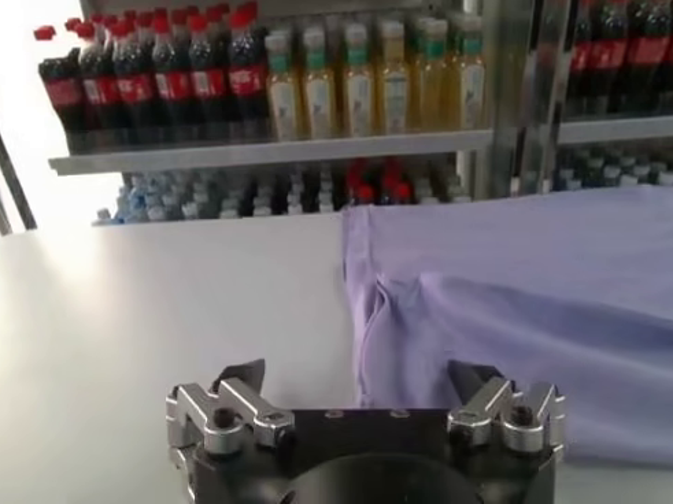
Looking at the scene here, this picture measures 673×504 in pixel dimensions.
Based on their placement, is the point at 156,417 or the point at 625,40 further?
the point at 625,40

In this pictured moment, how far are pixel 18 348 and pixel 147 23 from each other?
843 mm

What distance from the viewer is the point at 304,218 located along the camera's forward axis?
1.326 ft

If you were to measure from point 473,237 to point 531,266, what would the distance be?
5.3 centimetres

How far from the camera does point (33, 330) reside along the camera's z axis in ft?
0.917

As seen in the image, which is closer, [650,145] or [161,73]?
[161,73]

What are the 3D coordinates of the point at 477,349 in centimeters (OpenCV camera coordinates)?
(7.9, 5.5, 25.3)

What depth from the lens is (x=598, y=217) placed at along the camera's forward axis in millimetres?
374

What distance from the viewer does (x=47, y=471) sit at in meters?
0.193

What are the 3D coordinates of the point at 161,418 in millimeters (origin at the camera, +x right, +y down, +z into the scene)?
(-85, 80, 215)

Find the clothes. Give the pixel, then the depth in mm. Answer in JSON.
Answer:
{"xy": [577, 315], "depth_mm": 263}

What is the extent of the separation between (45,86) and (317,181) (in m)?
0.591

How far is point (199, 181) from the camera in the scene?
3.638 feet

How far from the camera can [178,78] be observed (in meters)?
0.851

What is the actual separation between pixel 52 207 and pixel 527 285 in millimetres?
1829

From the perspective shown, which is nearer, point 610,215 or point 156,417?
point 156,417

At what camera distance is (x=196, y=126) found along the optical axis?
2.963ft

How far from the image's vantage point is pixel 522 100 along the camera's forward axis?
2.554ft
